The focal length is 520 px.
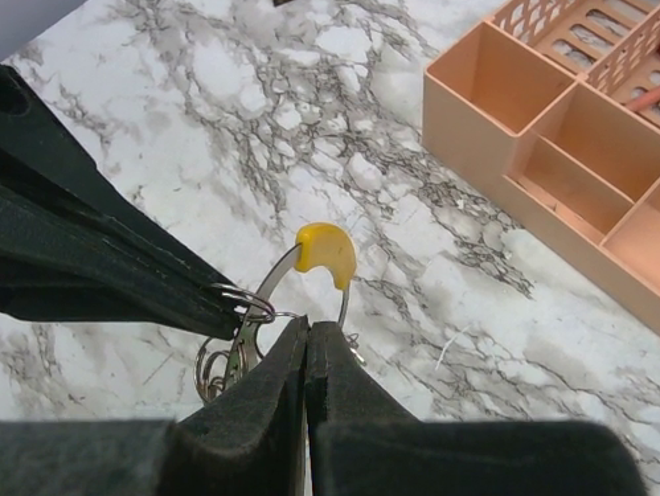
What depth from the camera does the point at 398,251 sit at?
405 mm

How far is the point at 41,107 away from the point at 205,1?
0.478 meters

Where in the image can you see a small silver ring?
(242,300)

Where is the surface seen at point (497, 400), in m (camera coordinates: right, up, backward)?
(0.115, -0.104, -0.351)

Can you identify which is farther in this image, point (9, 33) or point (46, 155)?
point (9, 33)

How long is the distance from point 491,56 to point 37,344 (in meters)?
0.421

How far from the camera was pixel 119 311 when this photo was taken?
6.13 inches

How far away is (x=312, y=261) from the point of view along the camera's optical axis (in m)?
0.189

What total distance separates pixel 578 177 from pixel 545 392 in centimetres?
14.8

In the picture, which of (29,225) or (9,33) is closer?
(29,225)

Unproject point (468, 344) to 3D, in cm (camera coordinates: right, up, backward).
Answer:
(9.9, -6.9, -36.9)

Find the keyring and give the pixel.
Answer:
[279,265]

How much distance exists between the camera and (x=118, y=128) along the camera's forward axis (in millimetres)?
496

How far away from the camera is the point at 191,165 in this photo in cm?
46.6

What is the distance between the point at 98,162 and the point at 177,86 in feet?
0.341

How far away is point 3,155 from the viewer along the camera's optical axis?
0.123 metres

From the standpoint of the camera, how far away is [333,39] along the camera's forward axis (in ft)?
1.651

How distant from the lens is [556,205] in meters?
0.388
